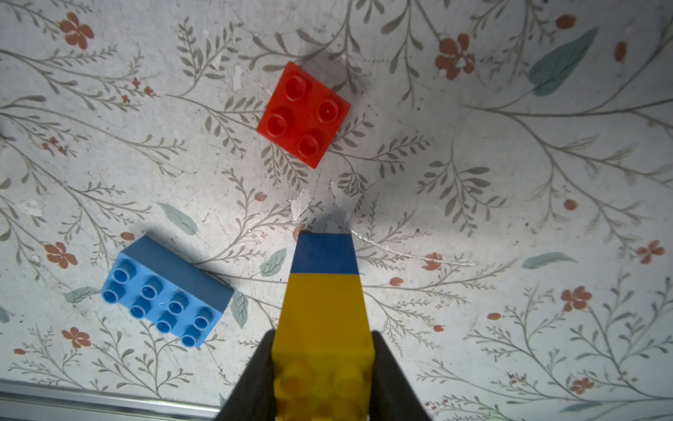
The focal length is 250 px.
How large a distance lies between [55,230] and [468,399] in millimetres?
305

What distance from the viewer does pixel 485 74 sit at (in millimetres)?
121

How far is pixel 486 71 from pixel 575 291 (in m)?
0.144

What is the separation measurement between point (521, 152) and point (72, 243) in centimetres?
26.7

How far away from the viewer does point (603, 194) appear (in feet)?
0.473

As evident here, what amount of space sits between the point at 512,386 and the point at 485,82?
204 mm

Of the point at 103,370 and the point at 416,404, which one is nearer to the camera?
the point at 416,404

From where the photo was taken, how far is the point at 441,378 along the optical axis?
18.9cm

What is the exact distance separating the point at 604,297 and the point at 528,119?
127 mm

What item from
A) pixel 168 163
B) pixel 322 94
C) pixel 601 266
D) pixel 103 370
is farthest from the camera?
pixel 103 370

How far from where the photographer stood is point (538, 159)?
136 mm

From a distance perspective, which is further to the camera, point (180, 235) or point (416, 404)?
point (180, 235)

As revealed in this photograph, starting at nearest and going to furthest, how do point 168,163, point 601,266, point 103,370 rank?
1. point 168,163
2. point 601,266
3. point 103,370

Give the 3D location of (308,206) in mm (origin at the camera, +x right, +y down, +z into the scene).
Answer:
(-17, -3, 141)

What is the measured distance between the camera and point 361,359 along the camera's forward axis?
0.250ft

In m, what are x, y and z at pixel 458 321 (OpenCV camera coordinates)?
(0.082, 0.069, 0.172)

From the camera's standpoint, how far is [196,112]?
0.122m

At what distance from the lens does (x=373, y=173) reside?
136 mm

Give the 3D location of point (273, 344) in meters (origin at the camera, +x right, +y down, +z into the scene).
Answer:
(-0.020, 0.039, 0.078)

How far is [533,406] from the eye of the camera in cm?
20.1

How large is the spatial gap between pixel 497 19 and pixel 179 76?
15.3 centimetres

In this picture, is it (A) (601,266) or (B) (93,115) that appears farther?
(A) (601,266)

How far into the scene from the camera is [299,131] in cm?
11.0
